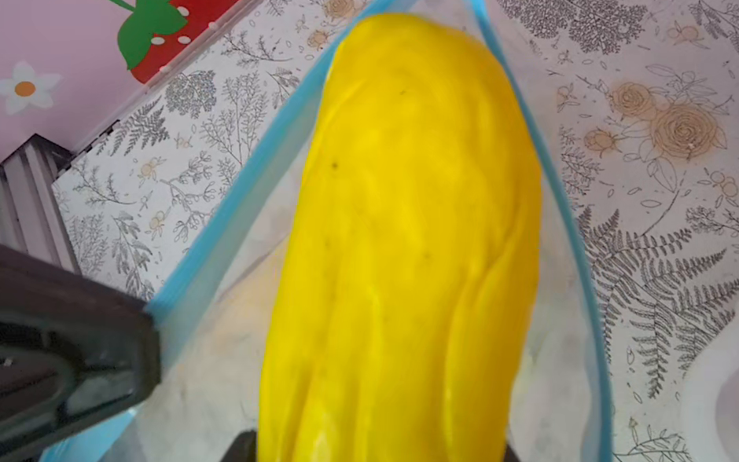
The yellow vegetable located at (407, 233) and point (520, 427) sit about 32 cm from each other.
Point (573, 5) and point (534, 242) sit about 42 cm from each other.
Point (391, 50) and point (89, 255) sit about 51 cm from each other.
